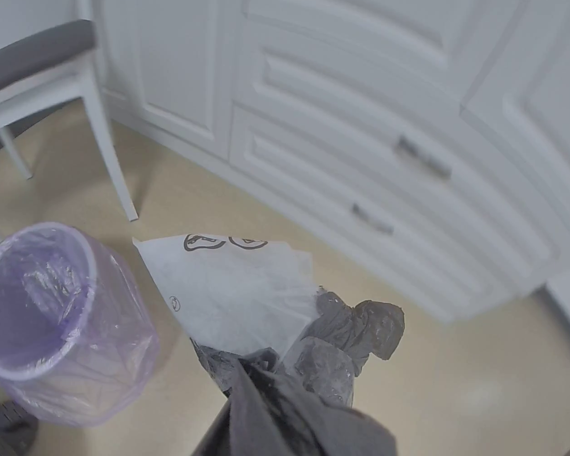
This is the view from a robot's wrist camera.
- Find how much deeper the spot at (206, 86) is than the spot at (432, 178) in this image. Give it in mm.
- 108 millimeters
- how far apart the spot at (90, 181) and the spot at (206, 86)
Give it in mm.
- 463 millimeters
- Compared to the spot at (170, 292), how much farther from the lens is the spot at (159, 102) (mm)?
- 496 millimeters
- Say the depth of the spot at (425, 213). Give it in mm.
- 443 millimeters
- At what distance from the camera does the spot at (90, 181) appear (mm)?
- 586 millimeters
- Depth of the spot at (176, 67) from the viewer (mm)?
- 492 millimeters
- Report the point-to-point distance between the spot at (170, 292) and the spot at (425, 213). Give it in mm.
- 485 millimeters
